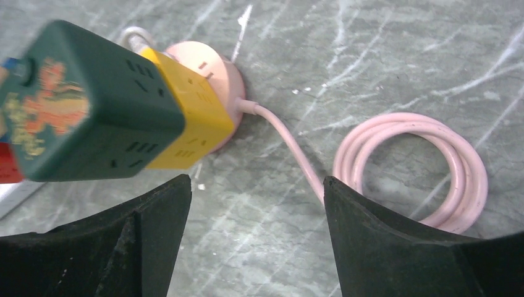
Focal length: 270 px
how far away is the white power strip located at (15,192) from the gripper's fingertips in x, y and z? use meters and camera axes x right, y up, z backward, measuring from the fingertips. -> (-0.337, -0.042, -0.213)
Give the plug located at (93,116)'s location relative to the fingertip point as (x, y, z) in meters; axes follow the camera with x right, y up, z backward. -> (-0.063, 0.031, 0.044)
